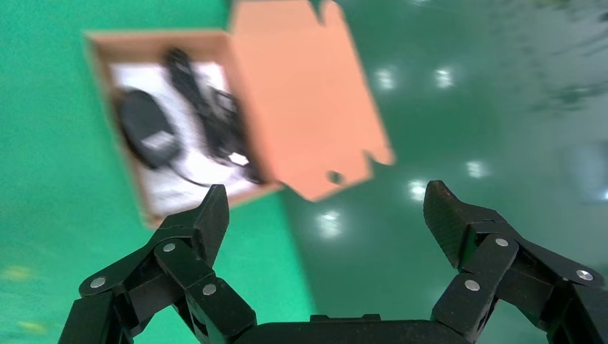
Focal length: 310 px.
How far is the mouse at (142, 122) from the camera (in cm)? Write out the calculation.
Real size ≈ 10.5 cm
Edges: (126, 92), (166, 165)
Size in the image = √((166 - 126)² + (165 - 92)²) = 83 px
Distance = focal length · real size / size in the image = 310 · 10.5 / 83 = 39.2 cm
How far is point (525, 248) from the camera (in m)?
0.098
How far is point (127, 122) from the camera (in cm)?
39.0
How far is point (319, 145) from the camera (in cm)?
47.4
